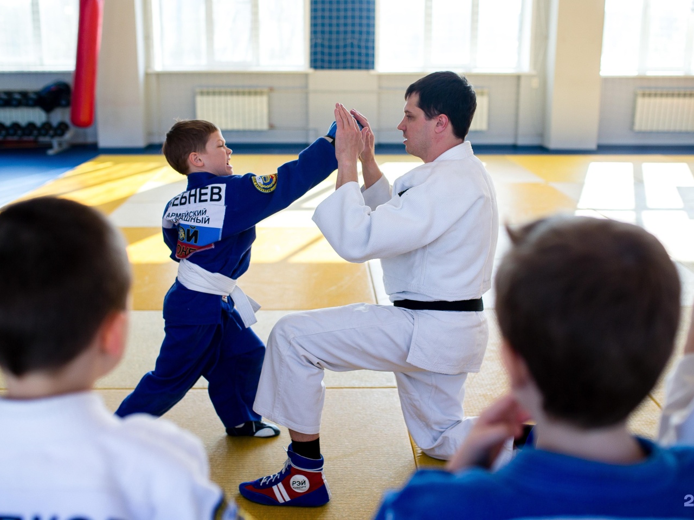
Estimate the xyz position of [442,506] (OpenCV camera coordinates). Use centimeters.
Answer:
(13, 33, 90)

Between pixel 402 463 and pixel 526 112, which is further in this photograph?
pixel 526 112

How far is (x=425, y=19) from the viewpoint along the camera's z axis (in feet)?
35.9

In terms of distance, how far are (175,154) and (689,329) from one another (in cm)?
176

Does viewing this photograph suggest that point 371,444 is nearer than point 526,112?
Yes

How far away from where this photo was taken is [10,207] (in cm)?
98

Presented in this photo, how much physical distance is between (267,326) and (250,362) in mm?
1102

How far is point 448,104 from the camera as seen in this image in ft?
7.64

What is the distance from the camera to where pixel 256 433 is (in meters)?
2.57

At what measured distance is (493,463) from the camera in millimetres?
1032

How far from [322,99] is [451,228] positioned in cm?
917

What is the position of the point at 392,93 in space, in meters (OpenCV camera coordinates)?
(0.74, -2.68, 11.03)

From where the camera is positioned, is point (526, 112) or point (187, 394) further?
point (526, 112)

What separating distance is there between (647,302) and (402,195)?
138cm

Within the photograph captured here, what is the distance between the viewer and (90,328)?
3.17 feet

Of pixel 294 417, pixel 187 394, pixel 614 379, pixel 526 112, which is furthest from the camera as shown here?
pixel 526 112

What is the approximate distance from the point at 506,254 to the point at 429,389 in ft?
4.83

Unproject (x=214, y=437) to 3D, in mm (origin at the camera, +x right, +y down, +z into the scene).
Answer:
(-493, 666, 2558)

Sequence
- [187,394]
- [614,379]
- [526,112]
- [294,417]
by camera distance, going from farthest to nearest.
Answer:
[526,112] > [187,394] > [294,417] > [614,379]

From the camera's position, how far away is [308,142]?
1138cm

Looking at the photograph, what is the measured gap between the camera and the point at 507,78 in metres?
11.1

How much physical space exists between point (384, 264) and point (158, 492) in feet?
4.98

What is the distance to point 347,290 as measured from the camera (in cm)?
421
